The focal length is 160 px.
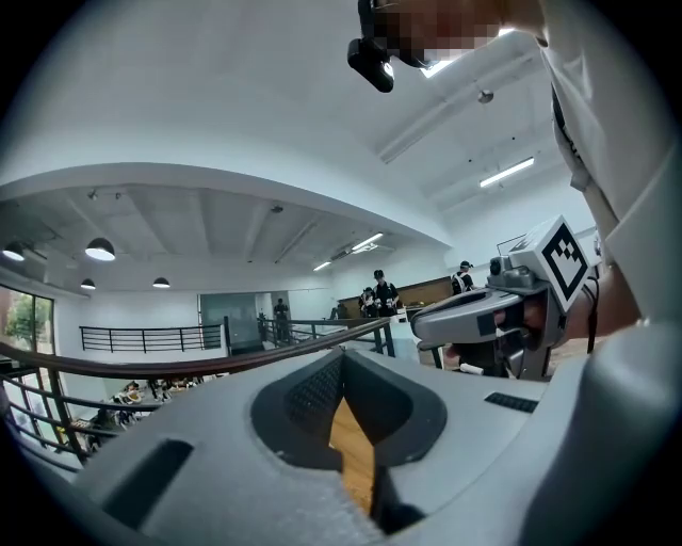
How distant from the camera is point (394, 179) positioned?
260.9cm

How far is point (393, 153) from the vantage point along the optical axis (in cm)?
230.5

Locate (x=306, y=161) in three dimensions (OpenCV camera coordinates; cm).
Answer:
(-33.3, -107.2, 139.6)

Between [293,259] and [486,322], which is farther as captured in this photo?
[293,259]

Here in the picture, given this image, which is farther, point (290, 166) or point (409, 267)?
point (409, 267)

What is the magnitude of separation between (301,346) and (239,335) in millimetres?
6453

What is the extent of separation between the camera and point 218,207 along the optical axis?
3.079 metres

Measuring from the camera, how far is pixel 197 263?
486.2 cm

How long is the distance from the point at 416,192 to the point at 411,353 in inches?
127.23

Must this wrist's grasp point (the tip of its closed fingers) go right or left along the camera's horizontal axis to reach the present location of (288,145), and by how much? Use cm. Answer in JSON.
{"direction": "left", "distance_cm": 51.9}

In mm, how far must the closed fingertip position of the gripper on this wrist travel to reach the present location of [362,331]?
1317

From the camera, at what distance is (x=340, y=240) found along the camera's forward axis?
226.81 inches

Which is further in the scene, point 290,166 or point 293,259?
point 293,259

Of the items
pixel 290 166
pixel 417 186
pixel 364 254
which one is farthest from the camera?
pixel 364 254

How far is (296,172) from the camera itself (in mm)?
1275

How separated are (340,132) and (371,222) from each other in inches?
57.72

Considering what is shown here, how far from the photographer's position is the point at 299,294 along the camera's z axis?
6.397 metres

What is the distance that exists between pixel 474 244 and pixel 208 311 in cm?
922.9

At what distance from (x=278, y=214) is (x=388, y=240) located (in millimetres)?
3888

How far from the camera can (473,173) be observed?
9.198 feet

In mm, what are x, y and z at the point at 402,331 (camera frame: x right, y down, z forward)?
(791, 776, 1914)

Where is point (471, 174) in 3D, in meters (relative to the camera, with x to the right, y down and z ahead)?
(3.103, -2.275, 2.850)

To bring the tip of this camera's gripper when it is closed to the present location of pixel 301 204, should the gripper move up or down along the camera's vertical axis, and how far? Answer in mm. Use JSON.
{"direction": "up", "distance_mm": 677}

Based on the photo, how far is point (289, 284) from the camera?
6.715 m

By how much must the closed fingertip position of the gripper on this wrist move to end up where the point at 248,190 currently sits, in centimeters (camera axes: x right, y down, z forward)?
(-73.3, -69.0, 99.5)

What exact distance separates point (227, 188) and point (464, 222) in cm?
522.7

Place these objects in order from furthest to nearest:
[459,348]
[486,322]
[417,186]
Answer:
[417,186]
[459,348]
[486,322]
